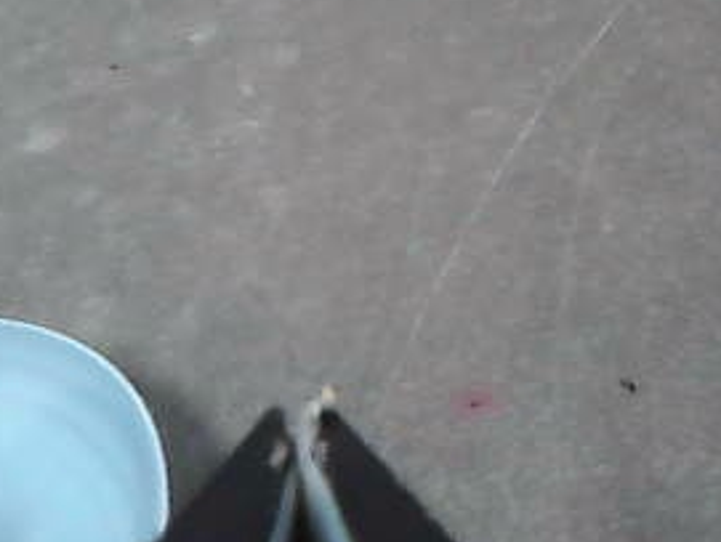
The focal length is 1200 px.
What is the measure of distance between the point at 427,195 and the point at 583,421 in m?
0.108

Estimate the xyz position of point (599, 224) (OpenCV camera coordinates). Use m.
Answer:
(0.067, -0.013, 0.338)

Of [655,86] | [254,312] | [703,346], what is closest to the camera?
[703,346]

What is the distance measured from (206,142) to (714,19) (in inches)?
7.10

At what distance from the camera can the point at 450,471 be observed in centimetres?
28.1

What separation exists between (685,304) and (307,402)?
0.322ft

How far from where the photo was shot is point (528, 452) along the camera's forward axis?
0.280 metres

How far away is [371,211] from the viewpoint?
370 millimetres

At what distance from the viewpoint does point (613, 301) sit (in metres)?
0.313

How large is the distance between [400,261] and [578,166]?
6.3 cm

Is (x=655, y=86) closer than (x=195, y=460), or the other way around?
(x=195, y=460)

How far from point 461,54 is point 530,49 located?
0.026 metres

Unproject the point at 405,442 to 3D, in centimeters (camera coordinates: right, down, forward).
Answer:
(1.1, 4.1, 29.1)

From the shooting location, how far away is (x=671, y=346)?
295mm

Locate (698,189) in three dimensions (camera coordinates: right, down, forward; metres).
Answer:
(0.094, -0.023, 0.340)

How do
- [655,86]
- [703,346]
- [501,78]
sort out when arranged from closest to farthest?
[703,346] < [655,86] < [501,78]

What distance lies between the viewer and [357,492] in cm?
10.8

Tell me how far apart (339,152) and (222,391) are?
0.112 metres

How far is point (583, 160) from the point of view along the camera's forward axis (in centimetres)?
36.3

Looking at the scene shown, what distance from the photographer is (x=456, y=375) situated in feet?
0.998

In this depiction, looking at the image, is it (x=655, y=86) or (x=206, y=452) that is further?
(x=655, y=86)

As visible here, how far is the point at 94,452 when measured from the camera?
0.302 metres
